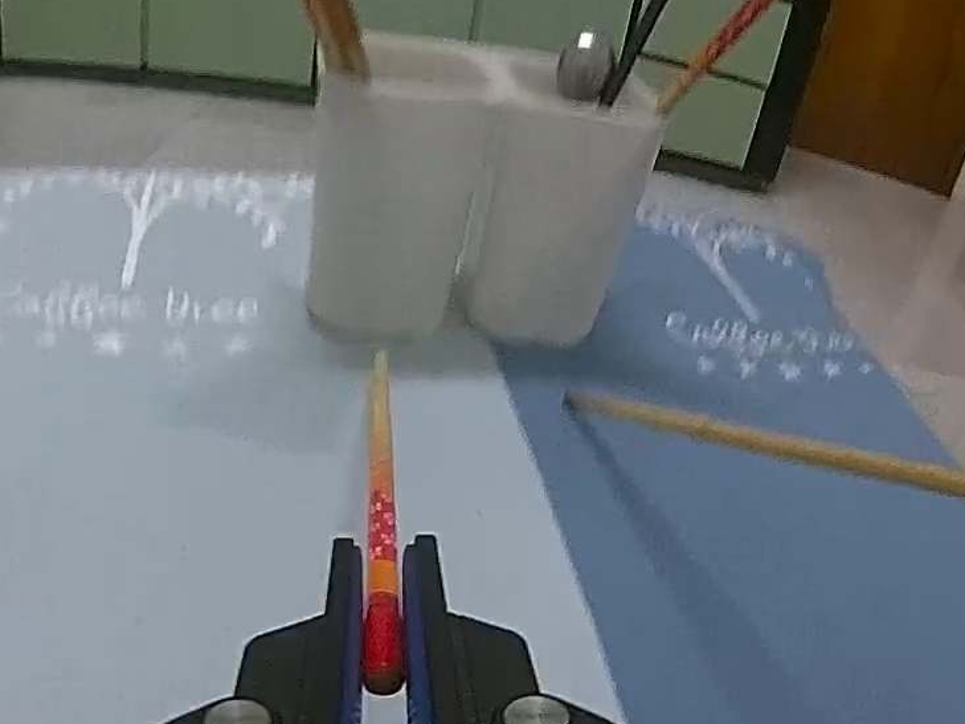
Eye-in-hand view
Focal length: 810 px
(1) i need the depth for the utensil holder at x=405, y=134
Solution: 31.0 centimeters
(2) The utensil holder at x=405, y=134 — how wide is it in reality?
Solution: 6.8 centimeters
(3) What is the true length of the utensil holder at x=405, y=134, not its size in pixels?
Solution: 14.0 centimeters
